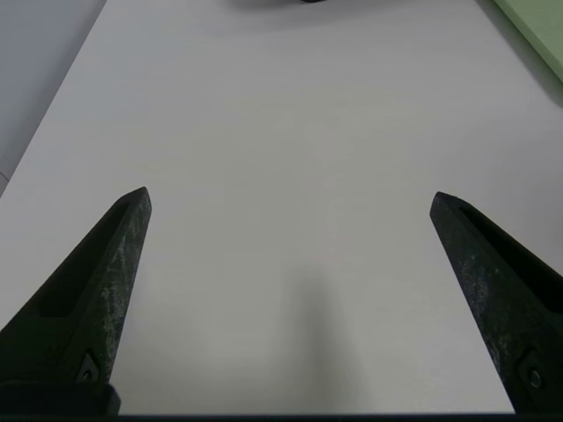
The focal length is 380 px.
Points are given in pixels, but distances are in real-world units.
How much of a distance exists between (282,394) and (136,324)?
88mm

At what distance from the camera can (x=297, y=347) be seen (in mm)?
187

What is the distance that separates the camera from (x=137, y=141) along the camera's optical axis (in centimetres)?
30.0

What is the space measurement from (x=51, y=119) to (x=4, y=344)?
1.091ft

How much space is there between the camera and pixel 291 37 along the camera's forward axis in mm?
369

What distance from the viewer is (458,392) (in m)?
0.17

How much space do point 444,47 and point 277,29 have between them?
160 millimetres

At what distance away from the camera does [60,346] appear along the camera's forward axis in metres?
0.06

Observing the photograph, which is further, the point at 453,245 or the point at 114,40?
the point at 114,40

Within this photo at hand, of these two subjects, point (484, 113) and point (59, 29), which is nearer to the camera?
point (484, 113)

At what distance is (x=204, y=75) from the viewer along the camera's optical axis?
347 mm

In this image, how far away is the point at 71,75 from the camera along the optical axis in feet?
1.24

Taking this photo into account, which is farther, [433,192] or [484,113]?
[484,113]

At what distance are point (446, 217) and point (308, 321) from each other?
0.10 meters

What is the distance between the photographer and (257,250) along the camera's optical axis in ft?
0.73

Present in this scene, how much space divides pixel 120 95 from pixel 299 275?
9.94 inches

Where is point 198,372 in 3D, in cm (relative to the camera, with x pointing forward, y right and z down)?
(18.4, -4.1, 8.0)

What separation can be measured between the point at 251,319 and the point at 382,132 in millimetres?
162

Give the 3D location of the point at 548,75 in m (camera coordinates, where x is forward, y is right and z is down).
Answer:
(0.291, 0.198, -0.101)

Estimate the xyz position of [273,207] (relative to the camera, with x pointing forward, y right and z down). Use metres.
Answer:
(0.243, -0.005, -0.002)

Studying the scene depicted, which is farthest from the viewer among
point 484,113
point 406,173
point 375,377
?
point 484,113

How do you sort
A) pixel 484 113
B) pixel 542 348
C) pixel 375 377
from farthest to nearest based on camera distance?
pixel 484 113, pixel 375 377, pixel 542 348

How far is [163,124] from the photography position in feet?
1.01
